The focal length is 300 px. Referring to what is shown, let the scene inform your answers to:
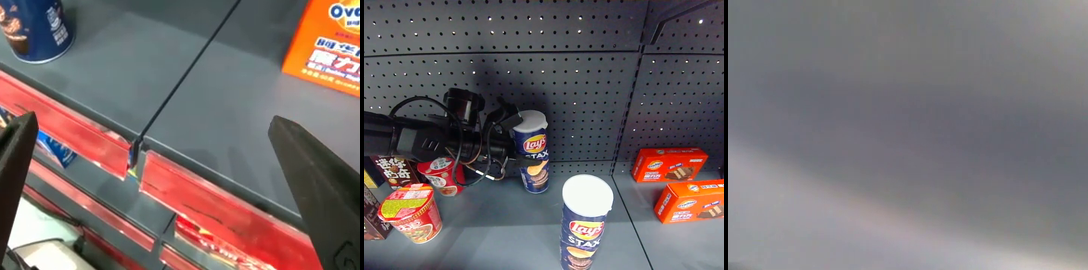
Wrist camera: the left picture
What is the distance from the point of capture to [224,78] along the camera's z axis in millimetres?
276

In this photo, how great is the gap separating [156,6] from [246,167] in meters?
0.200

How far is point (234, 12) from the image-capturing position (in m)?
0.317

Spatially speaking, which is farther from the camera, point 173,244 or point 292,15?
point 173,244

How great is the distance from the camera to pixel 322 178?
97 millimetres

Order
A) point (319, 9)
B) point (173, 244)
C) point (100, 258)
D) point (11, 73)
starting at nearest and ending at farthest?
point (319, 9), point (11, 73), point (173, 244), point (100, 258)

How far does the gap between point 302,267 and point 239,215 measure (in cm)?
5.2

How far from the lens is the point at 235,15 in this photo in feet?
1.034

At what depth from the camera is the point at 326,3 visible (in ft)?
0.701

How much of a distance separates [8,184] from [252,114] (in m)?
0.205

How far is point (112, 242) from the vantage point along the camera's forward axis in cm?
101.3

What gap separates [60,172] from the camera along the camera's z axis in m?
0.661

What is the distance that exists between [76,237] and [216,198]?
978mm

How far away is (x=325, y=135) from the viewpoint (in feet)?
0.814

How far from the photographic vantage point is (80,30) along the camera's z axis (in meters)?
0.309

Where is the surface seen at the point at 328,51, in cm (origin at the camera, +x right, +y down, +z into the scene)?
(10.8, -6.2, 24.2)

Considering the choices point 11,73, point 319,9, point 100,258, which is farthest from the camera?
point 100,258

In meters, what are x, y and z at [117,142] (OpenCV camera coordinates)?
(-0.052, 0.006, 0.247)

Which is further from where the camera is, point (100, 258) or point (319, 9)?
point (100, 258)

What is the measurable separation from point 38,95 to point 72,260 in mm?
796

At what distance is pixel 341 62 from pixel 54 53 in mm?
245

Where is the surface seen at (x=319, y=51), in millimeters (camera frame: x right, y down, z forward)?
(103, -63, 245)

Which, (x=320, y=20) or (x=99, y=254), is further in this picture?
(x=99, y=254)
